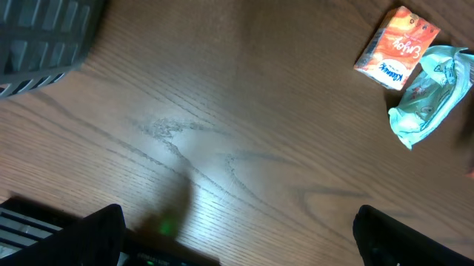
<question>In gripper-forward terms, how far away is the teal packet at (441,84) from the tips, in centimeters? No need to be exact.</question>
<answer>Estimated 19cm.</answer>
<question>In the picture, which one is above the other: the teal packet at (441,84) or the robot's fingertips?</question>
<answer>In the picture, the teal packet at (441,84) is above the robot's fingertips.</answer>
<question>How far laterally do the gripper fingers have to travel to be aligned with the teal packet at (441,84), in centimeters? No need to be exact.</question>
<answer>About 22cm to the right.</answer>
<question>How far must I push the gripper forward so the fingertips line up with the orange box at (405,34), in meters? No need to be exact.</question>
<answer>0.20m along the approach axis.</answer>
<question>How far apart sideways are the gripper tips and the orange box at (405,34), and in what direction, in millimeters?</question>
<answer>From here, 177mm to the right.</answer>
